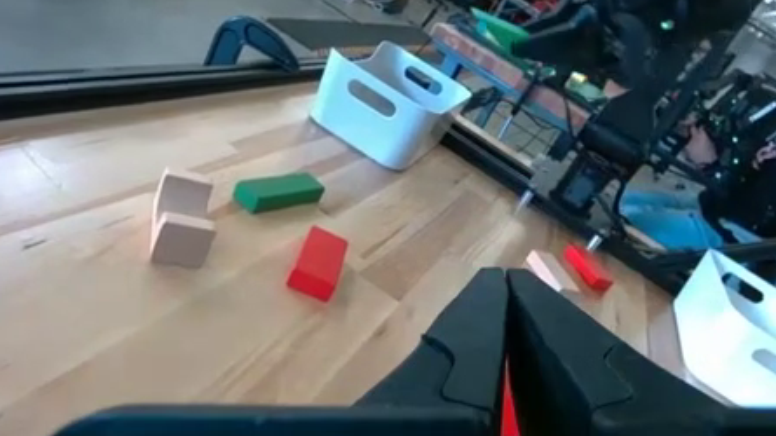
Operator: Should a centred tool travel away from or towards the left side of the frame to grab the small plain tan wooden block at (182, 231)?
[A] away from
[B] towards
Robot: [B] towards
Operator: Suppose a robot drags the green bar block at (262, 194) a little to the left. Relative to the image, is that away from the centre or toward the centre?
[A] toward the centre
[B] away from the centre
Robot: [B] away from the centre
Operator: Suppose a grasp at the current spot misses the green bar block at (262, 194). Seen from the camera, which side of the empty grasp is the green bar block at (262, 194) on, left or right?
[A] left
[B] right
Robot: [A] left
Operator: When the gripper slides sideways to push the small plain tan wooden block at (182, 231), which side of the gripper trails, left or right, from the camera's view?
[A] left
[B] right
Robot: [B] right
